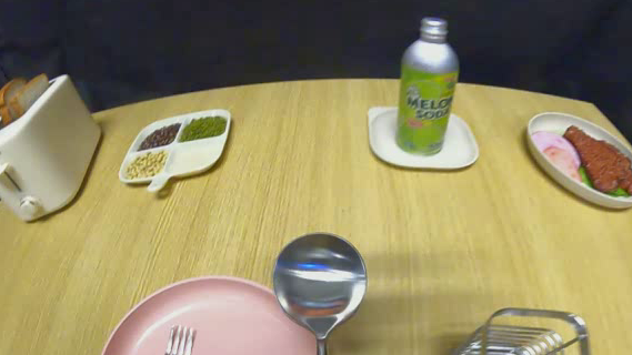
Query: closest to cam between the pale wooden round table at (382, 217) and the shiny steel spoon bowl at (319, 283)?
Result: Between the pale wooden round table at (382, 217) and the shiny steel spoon bowl at (319, 283), the one closer to the camera is the shiny steel spoon bowl.
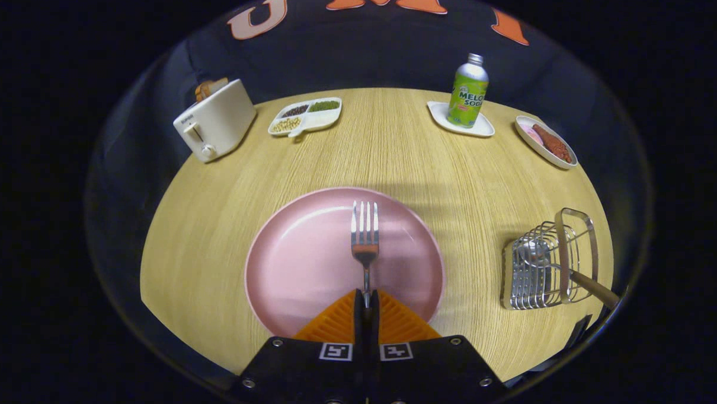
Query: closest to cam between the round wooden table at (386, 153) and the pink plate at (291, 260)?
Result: Between the round wooden table at (386, 153) and the pink plate at (291, 260), the one closer to the camera is the pink plate.
